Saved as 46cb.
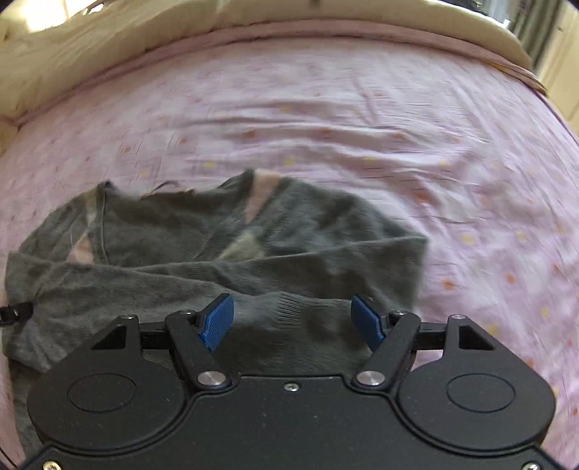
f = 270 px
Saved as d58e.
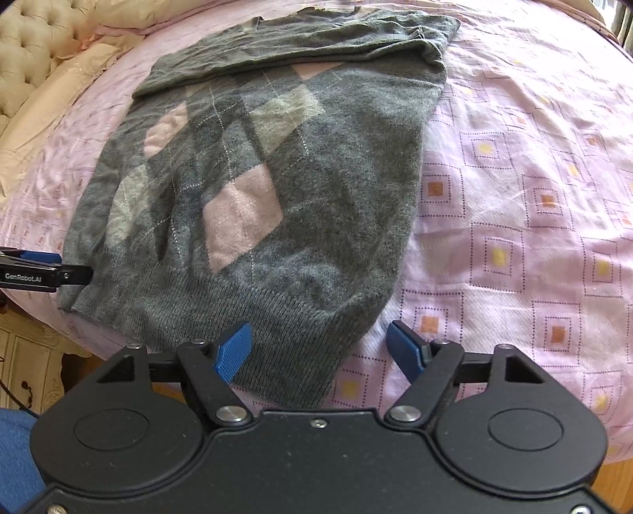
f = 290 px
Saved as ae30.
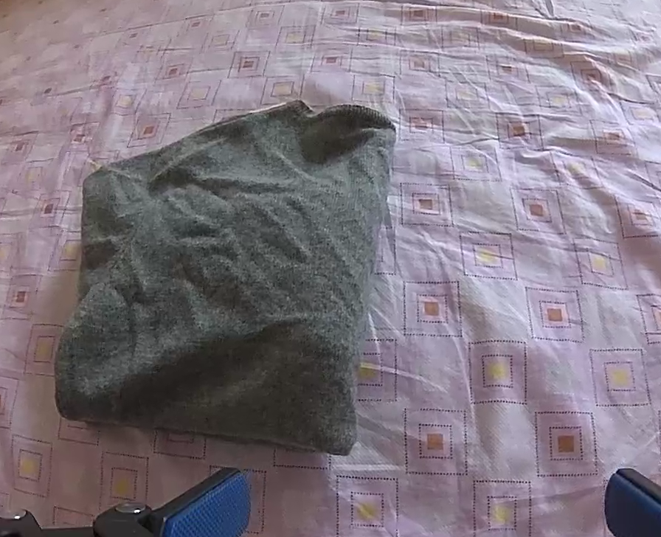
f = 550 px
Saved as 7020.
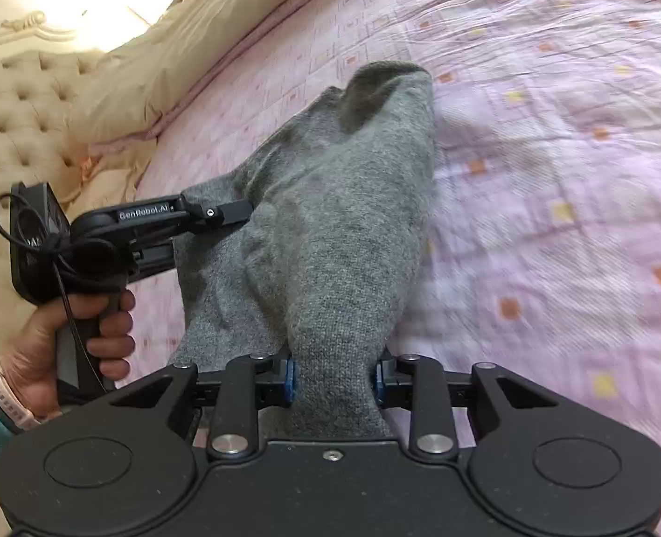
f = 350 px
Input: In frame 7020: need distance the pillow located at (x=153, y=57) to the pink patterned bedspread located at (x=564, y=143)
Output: It comes to 97.4 centimetres.
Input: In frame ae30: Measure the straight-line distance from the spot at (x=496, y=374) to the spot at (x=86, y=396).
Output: 24.9 centimetres or so.
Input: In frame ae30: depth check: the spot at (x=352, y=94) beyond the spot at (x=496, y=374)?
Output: yes
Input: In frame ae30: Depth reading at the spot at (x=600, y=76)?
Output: 45.3 centimetres.
